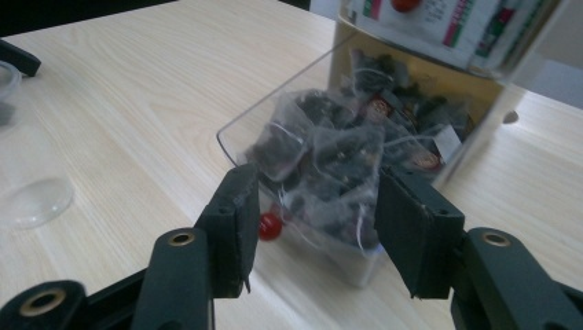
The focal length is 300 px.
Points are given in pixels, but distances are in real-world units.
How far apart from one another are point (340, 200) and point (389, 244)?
75mm

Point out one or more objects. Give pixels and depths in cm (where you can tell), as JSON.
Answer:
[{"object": "small red knob", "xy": [270, 226], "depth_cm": 17.3}, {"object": "clear bin", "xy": [344, 171]}]

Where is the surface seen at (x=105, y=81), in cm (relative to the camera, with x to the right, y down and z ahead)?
(-21.3, -9.5, 34.0)

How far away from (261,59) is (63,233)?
0.291m

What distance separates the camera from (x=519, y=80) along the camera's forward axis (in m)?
0.191

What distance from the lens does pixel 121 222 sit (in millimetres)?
212

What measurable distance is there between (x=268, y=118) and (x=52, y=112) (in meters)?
0.240

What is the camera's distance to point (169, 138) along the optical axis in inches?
10.92

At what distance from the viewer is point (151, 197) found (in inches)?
8.99

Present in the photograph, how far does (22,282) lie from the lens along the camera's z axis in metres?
0.180

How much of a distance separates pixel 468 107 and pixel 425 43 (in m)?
0.066

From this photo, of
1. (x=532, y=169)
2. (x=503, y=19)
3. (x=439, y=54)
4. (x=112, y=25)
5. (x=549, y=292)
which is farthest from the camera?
(x=112, y=25)

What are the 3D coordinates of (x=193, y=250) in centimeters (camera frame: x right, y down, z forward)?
(-2.1, 1.8, 6.3)

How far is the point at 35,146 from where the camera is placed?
0.185m

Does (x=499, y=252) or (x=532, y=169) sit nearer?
(x=499, y=252)

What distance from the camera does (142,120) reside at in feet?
0.965

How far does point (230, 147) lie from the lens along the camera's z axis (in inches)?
7.60

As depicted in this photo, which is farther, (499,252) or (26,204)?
(26,204)
